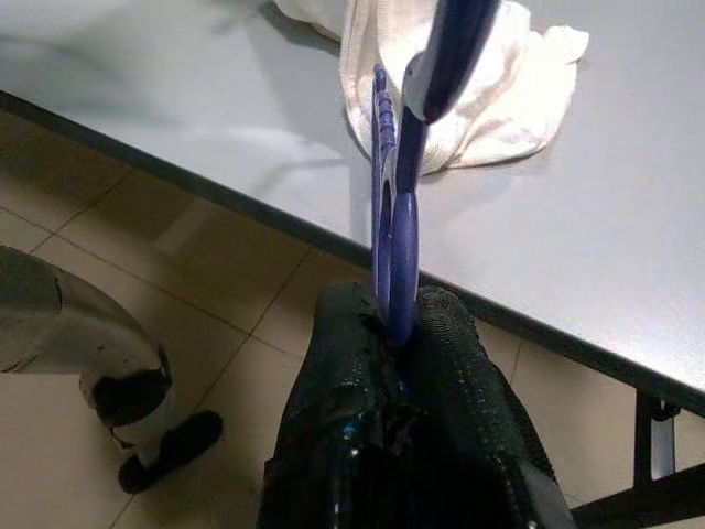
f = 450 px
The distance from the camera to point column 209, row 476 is 82 centimeters.
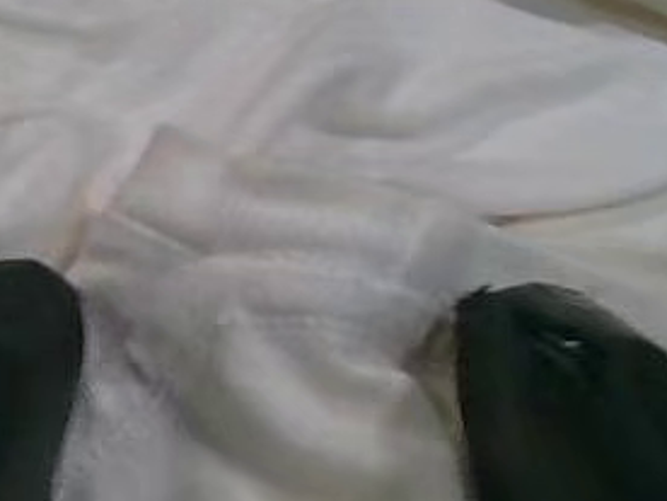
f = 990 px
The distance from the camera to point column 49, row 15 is 15 centimeters.
